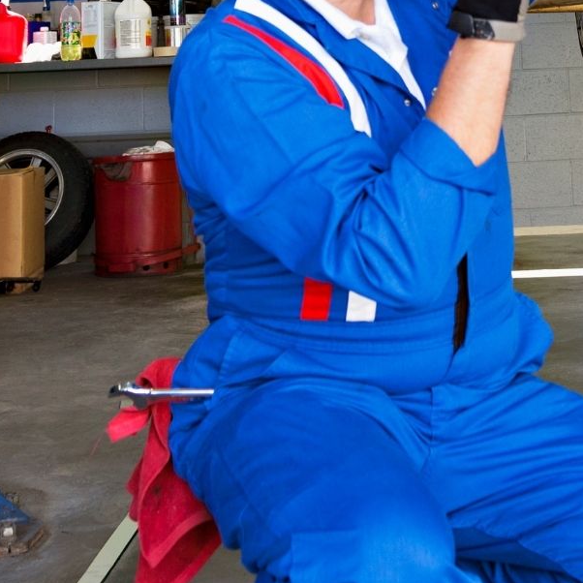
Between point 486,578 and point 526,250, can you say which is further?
point 526,250

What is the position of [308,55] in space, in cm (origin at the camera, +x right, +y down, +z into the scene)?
(2, -23, 113)

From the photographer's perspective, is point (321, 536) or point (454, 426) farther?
point (454, 426)

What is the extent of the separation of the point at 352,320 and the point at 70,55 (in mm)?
4117

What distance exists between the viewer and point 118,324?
3747mm

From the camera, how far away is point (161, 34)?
5.05 metres

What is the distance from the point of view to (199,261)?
542 centimetres

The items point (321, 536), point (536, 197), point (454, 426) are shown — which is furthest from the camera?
point (536, 197)

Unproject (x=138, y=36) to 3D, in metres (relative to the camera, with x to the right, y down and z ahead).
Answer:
(-0.66, -1.11, 4.99)

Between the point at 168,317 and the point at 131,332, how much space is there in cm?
26

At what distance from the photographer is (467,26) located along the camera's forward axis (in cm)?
100

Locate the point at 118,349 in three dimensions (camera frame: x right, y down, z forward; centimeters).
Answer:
(-48, 16, 337)

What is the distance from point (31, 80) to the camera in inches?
225

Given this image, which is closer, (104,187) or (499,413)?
(499,413)

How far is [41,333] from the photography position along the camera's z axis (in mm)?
3698

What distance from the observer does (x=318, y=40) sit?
117cm

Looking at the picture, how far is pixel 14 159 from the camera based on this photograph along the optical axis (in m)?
5.37

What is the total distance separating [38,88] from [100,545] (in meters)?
4.21

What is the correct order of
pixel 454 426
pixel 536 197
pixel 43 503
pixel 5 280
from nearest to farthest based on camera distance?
pixel 454 426
pixel 43 503
pixel 5 280
pixel 536 197

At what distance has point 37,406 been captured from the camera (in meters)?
2.76

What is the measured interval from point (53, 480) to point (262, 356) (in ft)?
3.68

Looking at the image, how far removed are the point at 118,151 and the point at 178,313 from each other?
1975mm

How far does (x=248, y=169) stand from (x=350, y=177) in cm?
10
